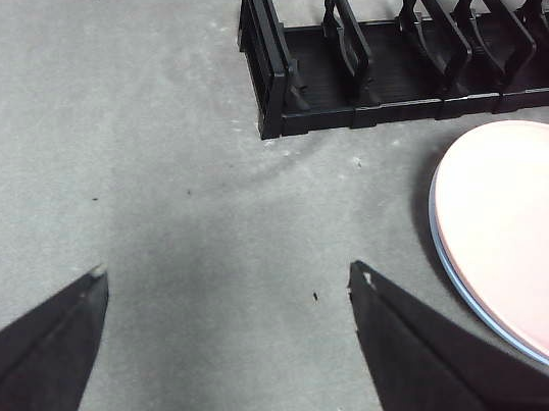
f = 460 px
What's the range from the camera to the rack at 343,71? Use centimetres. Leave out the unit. 42.7
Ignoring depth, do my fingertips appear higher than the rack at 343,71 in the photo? no
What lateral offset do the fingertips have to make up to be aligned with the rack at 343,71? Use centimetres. right: 10.3
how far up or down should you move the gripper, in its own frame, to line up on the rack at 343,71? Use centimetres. up: 0.3
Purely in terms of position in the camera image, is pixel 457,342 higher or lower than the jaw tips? lower
